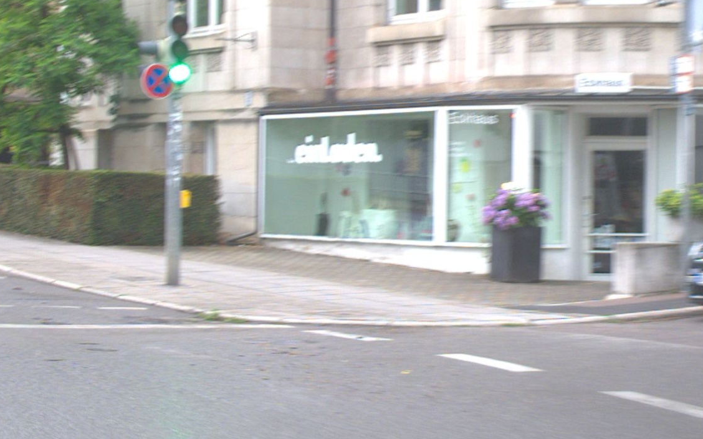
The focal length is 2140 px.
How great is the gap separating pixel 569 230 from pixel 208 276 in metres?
4.71

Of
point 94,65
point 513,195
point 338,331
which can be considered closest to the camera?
point 338,331

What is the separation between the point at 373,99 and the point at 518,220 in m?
6.44

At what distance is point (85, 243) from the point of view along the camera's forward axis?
3285 centimetres

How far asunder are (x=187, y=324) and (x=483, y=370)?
609cm

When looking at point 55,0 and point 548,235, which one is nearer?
point 548,235

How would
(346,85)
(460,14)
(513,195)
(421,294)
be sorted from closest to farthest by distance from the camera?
(421,294) < (513,195) < (460,14) < (346,85)

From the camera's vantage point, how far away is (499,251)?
91.1 feet

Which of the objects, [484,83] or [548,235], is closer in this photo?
[548,235]

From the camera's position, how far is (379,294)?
25315mm

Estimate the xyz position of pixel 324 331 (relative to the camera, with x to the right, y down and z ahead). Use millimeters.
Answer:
(-267, 1092, 21004)

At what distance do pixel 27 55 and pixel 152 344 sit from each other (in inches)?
661

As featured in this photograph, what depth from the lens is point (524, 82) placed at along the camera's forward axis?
28514mm

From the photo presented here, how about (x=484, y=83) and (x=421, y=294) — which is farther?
(x=484, y=83)

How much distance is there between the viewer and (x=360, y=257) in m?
30.5

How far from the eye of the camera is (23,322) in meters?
21.0

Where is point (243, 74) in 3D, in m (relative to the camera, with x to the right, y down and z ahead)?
(-1.70, -2.29, 33.79)

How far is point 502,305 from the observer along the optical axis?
951 inches

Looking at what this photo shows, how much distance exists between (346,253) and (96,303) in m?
7.29

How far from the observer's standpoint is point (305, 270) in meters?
29.1

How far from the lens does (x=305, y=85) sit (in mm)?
32732

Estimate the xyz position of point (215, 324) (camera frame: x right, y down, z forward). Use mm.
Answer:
(-1406, 1083, 22165)

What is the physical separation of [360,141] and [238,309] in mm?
9862
